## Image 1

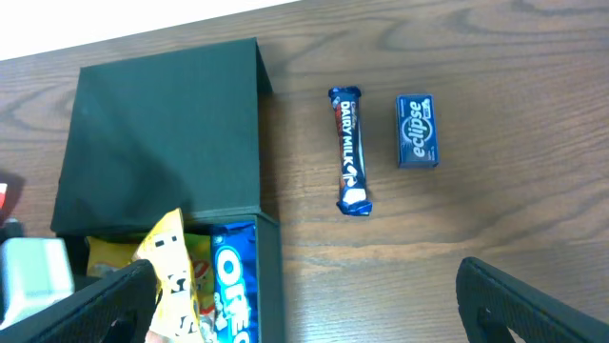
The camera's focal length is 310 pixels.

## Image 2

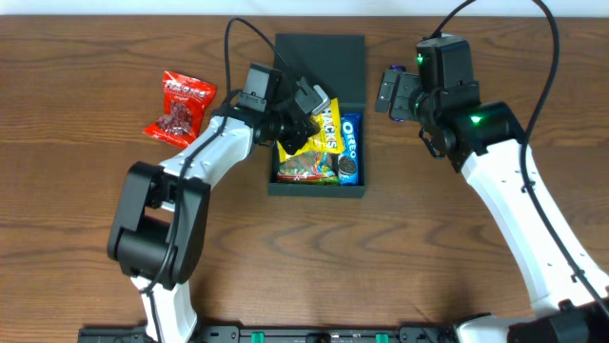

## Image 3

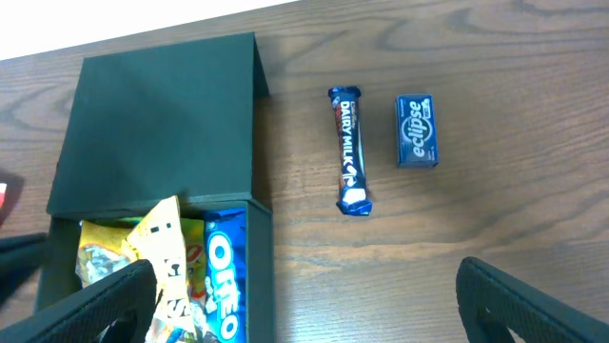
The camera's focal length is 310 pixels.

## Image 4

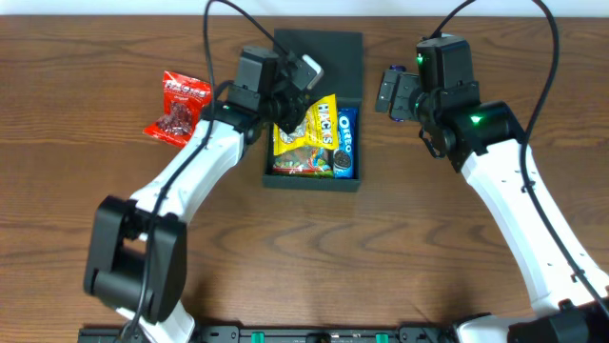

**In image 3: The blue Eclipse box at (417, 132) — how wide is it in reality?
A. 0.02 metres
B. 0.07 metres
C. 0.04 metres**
C. 0.04 metres

